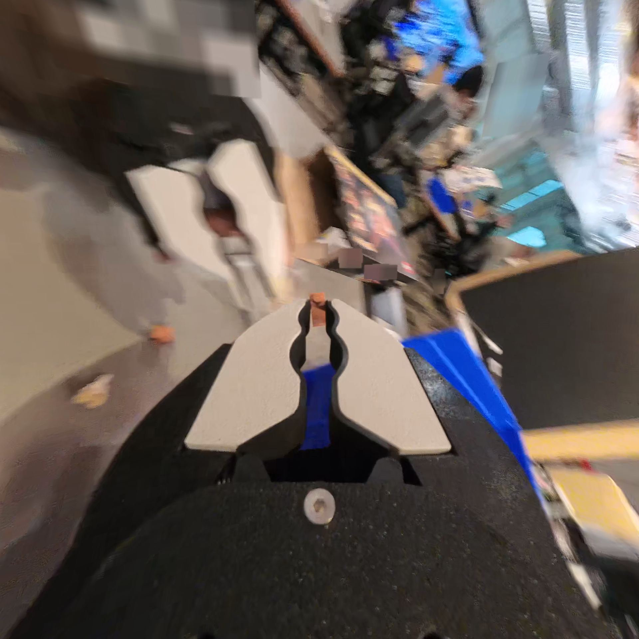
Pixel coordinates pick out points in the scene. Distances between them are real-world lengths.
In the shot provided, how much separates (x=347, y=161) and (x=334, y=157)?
6.6 centimetres

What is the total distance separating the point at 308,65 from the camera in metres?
3.346

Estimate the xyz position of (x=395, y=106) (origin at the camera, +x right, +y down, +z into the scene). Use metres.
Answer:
(0.577, -1.609, 2.026)

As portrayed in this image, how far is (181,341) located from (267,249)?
185mm

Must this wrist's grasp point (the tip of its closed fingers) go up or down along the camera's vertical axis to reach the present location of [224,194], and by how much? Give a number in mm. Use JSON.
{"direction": "up", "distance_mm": 63}

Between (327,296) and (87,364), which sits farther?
(327,296)

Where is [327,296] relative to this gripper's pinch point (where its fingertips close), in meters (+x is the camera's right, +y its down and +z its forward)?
(0.015, -0.036, 0.362)

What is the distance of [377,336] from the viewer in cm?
10.1

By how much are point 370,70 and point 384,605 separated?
4.663m

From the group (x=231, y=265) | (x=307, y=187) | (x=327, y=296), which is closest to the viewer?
(x=231, y=265)

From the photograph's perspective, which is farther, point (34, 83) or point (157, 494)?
point (34, 83)

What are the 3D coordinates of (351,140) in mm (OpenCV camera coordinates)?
(293, -1646, 2471)

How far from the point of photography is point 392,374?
8.4 centimetres

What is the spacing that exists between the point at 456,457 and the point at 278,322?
0.073m

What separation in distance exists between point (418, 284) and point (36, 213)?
12.362 feet

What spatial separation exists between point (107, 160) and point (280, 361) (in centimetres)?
14.9

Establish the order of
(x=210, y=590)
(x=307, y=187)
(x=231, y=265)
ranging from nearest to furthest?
(x=210, y=590)
(x=231, y=265)
(x=307, y=187)

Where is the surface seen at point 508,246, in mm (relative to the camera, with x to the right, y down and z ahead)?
(2395, -932, 3405)

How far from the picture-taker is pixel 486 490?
2.23 inches

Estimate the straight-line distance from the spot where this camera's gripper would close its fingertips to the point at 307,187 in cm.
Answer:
52.5

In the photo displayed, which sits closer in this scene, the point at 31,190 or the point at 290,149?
the point at 31,190

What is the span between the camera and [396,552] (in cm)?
4.4

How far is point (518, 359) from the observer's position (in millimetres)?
476

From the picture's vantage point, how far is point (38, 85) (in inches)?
7.59

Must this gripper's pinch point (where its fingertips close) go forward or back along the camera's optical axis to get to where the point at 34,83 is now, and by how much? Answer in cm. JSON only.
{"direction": "forward", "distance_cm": 4.8}

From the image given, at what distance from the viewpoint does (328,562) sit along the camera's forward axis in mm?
43

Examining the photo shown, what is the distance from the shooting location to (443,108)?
1.656 meters
